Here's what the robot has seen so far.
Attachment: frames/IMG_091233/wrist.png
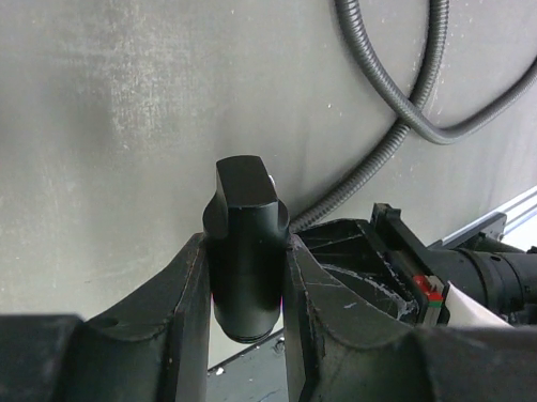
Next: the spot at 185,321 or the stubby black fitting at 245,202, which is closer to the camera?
Going with the spot at 185,321.
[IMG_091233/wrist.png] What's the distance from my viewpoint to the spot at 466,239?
Estimated at 56.1 centimeters.
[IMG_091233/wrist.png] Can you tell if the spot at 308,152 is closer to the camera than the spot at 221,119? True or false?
false
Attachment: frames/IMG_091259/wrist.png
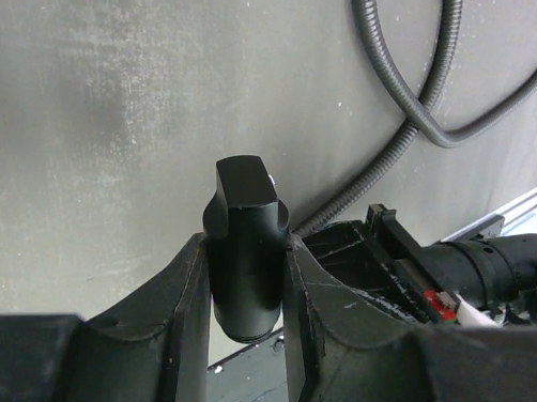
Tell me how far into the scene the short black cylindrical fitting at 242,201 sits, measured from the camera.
It's 10.7 centimeters away.
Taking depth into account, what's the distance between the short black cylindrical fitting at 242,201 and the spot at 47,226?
About 13.3 centimeters, straight-line.
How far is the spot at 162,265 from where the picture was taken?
Maybe 25.1 centimeters.
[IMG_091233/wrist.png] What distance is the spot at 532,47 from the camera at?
It's 51.6 centimeters away.
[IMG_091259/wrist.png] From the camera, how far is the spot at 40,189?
18.5 centimeters from the camera.
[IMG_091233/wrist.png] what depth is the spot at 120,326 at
Approximately 7.1 centimeters.
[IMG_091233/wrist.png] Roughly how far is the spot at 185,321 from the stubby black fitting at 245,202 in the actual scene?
About 3.6 centimeters.
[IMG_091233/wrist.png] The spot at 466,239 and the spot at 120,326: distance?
Around 56.8 centimeters, point to point.
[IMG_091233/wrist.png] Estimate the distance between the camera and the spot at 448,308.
Roughly 21.2 centimeters from the viewpoint.
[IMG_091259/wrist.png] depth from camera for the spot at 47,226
The spot at 47,226 sits about 19.4 centimeters away.
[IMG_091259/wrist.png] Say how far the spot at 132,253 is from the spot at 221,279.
12.5 centimeters
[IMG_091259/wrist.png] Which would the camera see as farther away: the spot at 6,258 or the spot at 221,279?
I'd go with the spot at 6,258.
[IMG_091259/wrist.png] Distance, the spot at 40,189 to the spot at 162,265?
The distance is about 8.9 centimeters.
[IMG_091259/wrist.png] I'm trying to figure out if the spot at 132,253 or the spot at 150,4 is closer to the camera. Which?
The spot at 150,4 is the nearer one.
